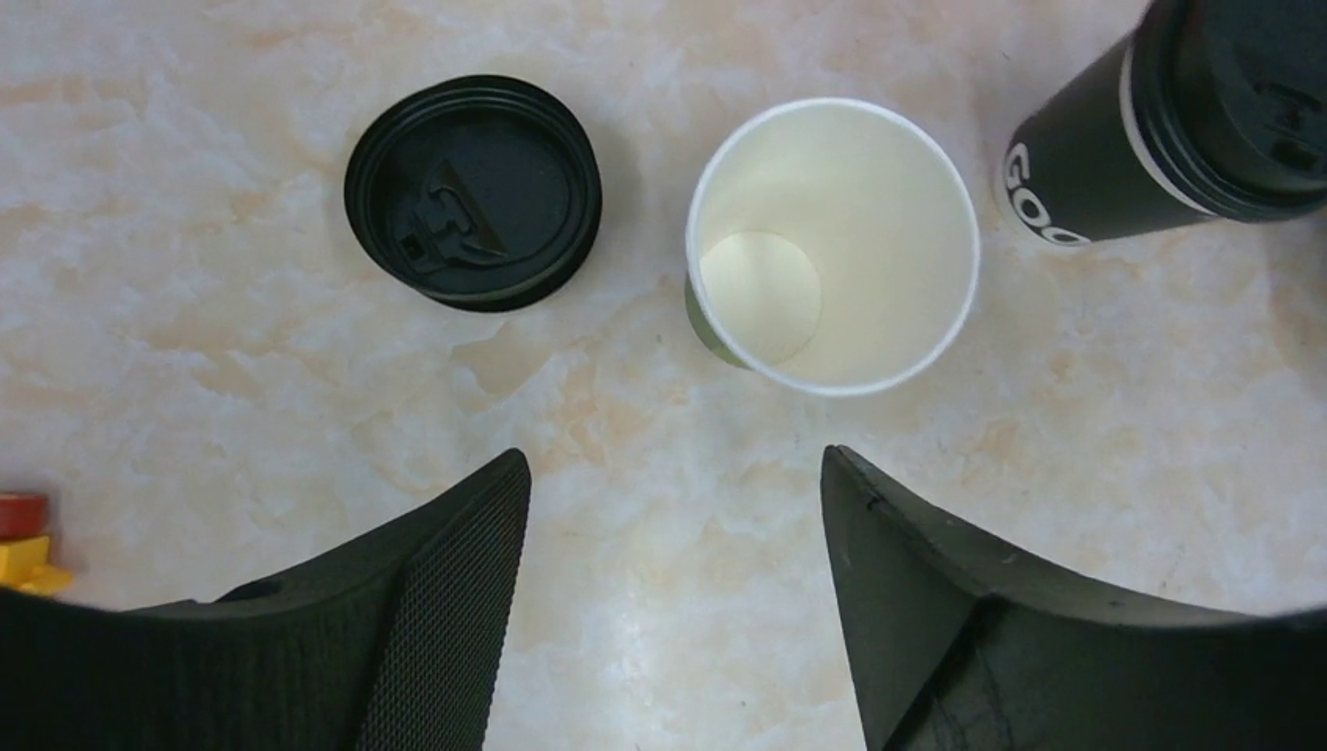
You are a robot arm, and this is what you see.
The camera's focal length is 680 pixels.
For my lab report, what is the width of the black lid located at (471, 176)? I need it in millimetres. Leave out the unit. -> 92
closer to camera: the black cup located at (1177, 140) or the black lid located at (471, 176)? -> black cup
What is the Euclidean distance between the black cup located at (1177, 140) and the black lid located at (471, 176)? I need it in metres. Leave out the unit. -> 0.245
